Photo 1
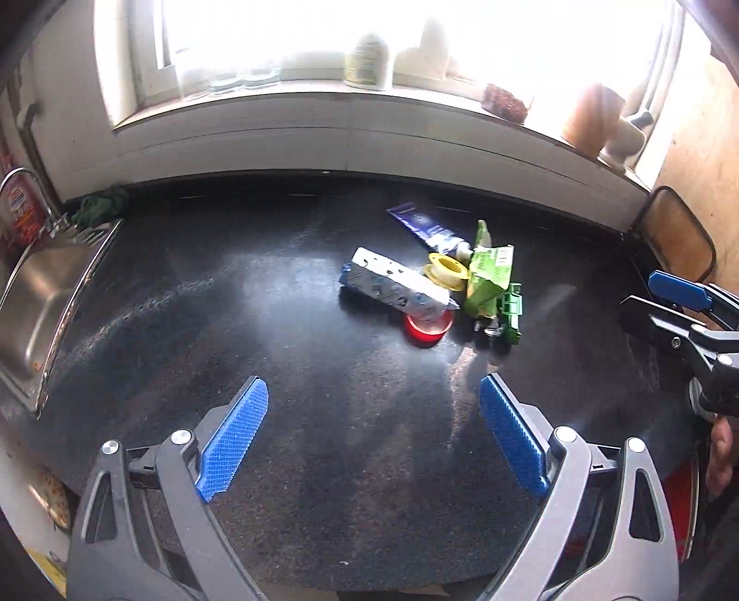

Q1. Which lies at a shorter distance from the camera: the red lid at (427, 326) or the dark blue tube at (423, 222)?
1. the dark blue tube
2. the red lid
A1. 2

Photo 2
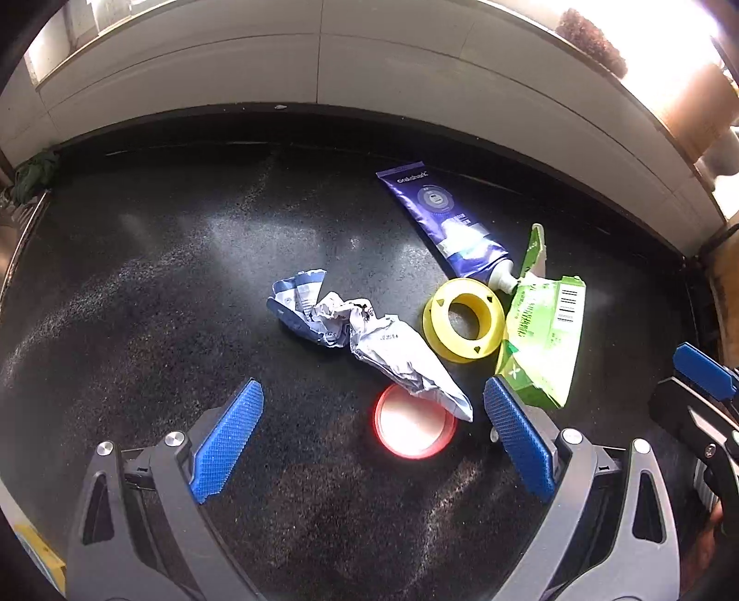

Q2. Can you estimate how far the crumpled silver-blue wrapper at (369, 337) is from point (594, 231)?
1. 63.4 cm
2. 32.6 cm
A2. 2

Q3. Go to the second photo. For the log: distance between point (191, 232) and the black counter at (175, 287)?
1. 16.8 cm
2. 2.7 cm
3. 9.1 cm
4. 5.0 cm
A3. 4

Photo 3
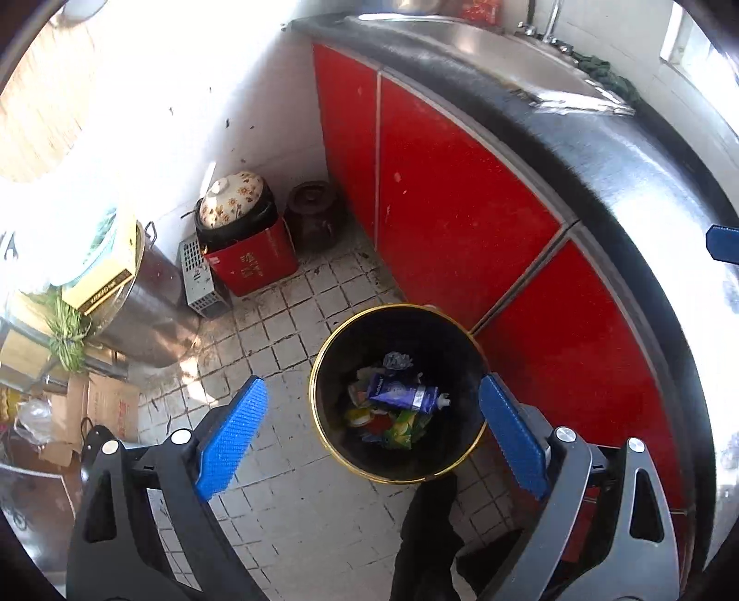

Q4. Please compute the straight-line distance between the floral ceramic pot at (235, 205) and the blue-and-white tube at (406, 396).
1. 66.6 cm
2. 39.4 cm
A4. 1

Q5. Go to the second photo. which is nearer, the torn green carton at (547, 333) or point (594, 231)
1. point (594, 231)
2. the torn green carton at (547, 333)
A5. 2

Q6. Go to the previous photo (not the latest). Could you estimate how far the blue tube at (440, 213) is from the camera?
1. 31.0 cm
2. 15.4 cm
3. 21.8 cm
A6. 3

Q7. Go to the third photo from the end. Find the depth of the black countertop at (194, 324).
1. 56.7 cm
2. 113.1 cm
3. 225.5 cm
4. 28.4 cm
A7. 4

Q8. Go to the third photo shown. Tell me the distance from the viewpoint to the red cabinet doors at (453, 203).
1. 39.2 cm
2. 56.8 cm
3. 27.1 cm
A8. 1

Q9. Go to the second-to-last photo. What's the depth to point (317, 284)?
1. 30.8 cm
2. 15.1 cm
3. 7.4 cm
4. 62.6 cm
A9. 2

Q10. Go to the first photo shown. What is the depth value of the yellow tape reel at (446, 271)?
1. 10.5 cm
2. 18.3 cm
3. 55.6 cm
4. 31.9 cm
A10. 4

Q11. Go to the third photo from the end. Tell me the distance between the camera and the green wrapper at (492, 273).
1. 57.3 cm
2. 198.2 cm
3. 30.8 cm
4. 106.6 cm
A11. 3

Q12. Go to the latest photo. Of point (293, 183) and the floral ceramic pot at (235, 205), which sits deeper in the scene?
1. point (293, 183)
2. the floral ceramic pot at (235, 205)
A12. 1

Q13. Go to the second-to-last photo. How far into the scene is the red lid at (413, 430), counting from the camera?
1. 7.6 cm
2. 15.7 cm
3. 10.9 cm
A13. 2

